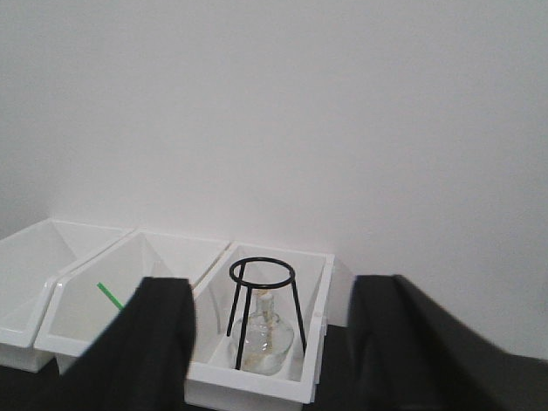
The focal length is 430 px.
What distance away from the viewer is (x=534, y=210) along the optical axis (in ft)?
1.864

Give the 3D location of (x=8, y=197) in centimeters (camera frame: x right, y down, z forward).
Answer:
(-44.9, -1.4, 73.0)

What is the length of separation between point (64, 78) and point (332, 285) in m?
0.513

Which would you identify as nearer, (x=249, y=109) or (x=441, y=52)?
(x=441, y=52)

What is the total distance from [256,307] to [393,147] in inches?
10.93

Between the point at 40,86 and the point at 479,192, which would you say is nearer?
the point at 479,192

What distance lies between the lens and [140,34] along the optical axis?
607 millimetres

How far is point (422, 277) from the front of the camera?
0.623 meters

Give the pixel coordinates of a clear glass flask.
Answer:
(263, 336)

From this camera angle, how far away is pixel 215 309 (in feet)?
1.865

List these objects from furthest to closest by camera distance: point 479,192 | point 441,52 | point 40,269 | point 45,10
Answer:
point 40,269
point 45,10
point 479,192
point 441,52

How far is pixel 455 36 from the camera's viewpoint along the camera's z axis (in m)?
0.529

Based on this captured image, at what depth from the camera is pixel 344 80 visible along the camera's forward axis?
0.570 m

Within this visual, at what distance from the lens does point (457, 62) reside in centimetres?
53.7

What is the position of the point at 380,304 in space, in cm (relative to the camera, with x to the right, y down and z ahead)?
(2.4, 2.3, 10.0)

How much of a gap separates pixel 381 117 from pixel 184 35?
0.968 feet

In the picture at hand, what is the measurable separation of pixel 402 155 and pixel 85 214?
50.5 cm

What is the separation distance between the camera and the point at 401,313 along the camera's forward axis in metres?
0.097
